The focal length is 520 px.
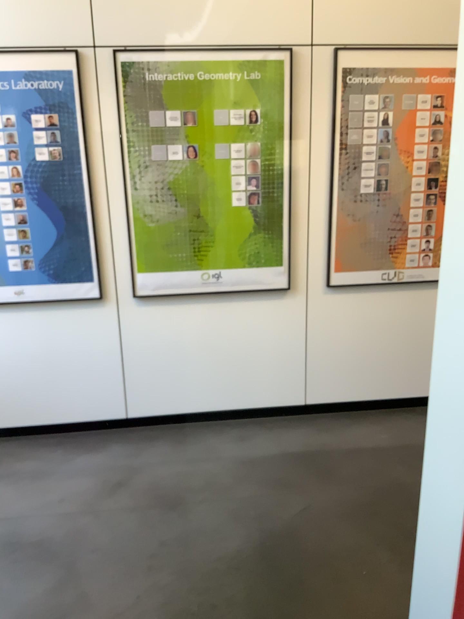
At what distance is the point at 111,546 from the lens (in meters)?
2.22

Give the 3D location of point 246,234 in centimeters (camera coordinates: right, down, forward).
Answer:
(9, -39, 295)

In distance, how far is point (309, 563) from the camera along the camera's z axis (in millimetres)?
2129

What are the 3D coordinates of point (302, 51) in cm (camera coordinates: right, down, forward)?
(37, -132, 274)

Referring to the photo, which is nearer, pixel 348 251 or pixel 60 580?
pixel 60 580

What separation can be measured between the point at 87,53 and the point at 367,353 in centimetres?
232

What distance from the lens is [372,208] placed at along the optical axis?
300 centimetres

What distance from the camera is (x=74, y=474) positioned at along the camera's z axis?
0.87 metres

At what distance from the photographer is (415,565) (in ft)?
3.88

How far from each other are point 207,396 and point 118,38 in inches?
79.2

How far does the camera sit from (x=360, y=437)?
10.0ft

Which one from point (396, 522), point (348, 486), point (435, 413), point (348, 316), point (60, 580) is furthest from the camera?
point (348, 316)

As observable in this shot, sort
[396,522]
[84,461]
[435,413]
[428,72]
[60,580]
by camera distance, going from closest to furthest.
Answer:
[84,461] → [435,413] → [60,580] → [396,522] → [428,72]

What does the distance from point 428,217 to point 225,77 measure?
1.42 m

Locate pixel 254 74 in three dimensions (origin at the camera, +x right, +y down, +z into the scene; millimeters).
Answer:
(120, -1200, 2750)

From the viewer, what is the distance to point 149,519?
7.79 feet

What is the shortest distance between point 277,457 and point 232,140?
1.75 metres

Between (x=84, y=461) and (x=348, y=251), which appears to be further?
(x=348, y=251)

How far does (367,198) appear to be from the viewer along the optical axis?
2.98 metres

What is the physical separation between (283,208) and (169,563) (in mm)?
1863

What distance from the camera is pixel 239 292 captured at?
3014mm

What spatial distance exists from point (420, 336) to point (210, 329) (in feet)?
4.37

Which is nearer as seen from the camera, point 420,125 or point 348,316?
point 420,125
